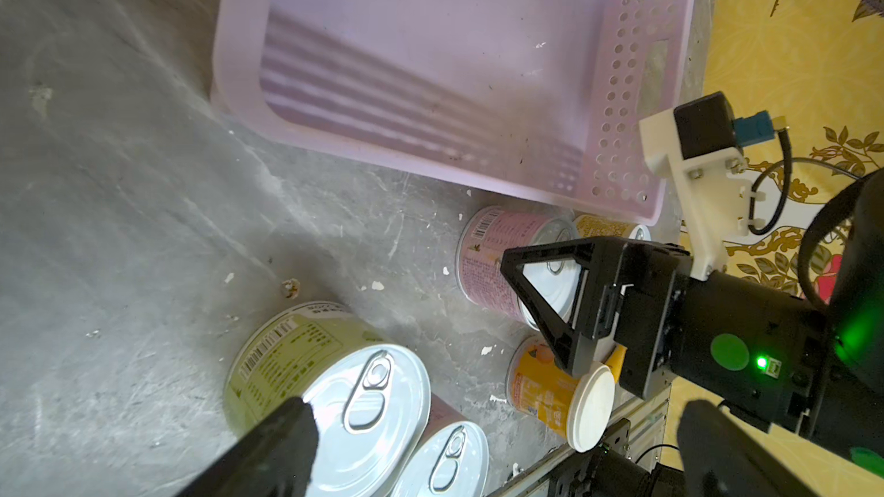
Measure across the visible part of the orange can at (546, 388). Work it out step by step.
Physical size ≈ 9.1 cm
Opposite edges: (509, 372), (609, 415)
Apparent size = √((609 − 509)² + (415 − 372)²) = 109 px
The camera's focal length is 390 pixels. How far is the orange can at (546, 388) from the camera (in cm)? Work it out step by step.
Distance from the camera = focal length × physical size / apparent size = 390 × 9.1 / 109 = 32.6 cm
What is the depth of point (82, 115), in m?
0.139
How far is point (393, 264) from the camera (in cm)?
24.6
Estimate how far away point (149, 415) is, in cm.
16.4
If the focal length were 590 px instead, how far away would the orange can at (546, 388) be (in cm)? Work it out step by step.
Distance from the camera = focal length × physical size / apparent size = 590 × 9.1 / 109 = 49.3 cm
